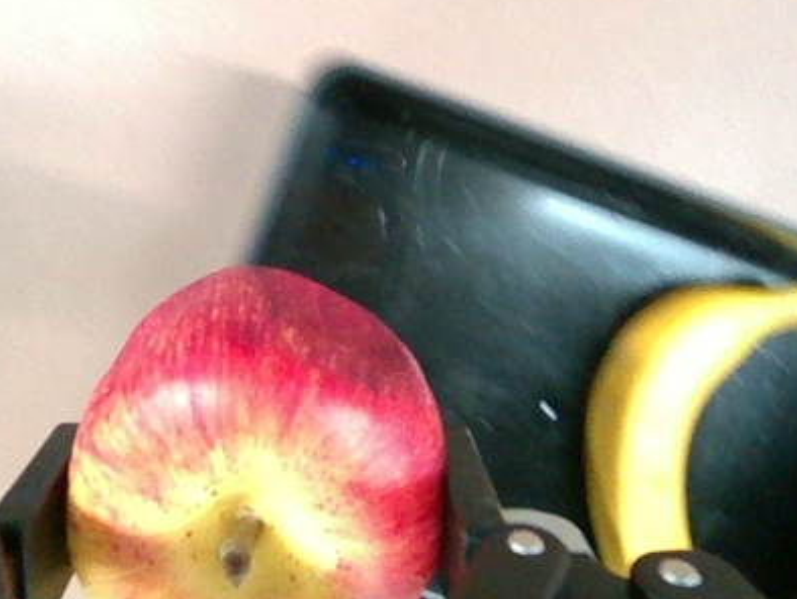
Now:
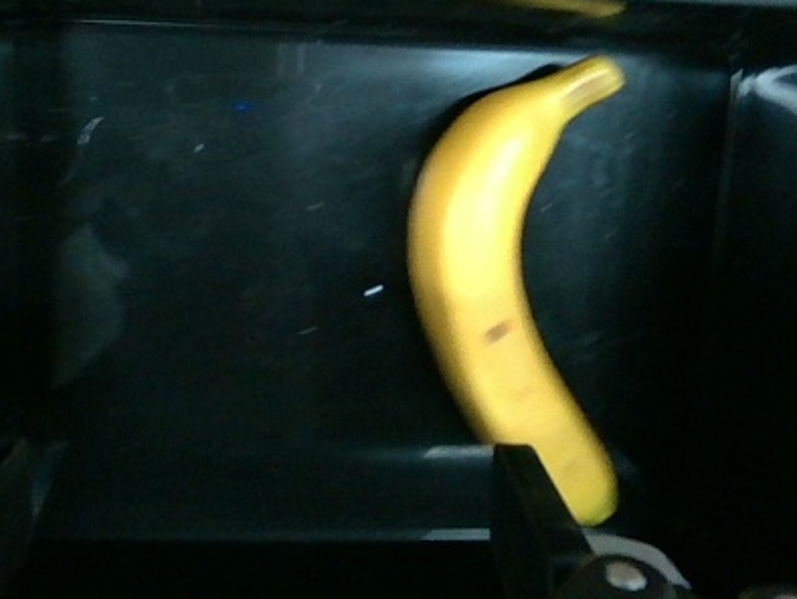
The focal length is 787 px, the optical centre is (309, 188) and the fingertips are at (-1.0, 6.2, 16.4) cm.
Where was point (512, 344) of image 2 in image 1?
[665, 497]
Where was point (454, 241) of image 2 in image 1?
[641, 397]
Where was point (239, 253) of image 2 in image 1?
[451, 339]
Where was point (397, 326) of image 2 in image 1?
[558, 447]
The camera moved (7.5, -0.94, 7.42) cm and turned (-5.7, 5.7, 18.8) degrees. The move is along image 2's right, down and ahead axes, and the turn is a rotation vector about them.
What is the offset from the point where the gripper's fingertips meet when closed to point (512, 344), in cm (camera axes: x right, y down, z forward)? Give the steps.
Match in image 1: (665, 497)
Lens distortion: small
With the camera's turn undone = (665, 497) rotated by (5.7, -5.7, -18.8) degrees = (630, 292)
Disparity in x = 630 - 512 = 118 px
Pixels from centre = 630 - 309 = 321 px
Depth = (focal length * move right - pixels from centre * move ahead) / disparity = (787 * 7.5 - 321 * 7.42) / 118 = (5902.5 - 2381.82) / 118 = 3520.68 / 118 = 29.8 cm
Right of the camera = (x - centre x) * depth / focal length = (512 - 309) * 29.8 / 787 = 7.7 cm
Down from the camera = (y - centre y) * depth / focal length = (344 - 188) * 29.8 / 787 = 5.9 cm
From the fingertips = (right, down, depth) - fingertips = (7.7, 5.9, 29.8) - (-1.0, 6.2, 16.4) = (8.7, -0.3, 13.4) cm
If I closed now, would that point be between the fingertips? no
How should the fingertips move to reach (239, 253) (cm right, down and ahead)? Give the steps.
Match in image 1: (451, 339)
Lens distortion: small
With the camera's turn undone = (451, 339) rotated by (5.7, -5.7, -18.8) degrees = (399, 219)
Disparity in x = 399 - 239 = 160 px
Pixels from centre = 399 - 309 = 90 px
Depth = (focal length * move right - pixels from centre * move ahead) / disparity = (787 * 7.5 - 90 * 7.42) / 160 = (5902.5 - 667.8) / 160 = 5234.7 / 160 = 32.7 cm
Right of the camera = (x - centre x) * depth / focal length = (239 - 309) * 32.7 / 787 = -2.9 cm
Down from the camera = (y - centre y) * depth / focal length = (253 - 188) * 32.7 / 787 = 2.7 cm
From the fingertips = (right, down, depth) - fingertips = (-2.9, 2.7, 32.7) - (-1.0, 6.2, 16.4) = (-1.9, -3.5, 16.3) cm
If I closed now, would that point be between the fingertips? no
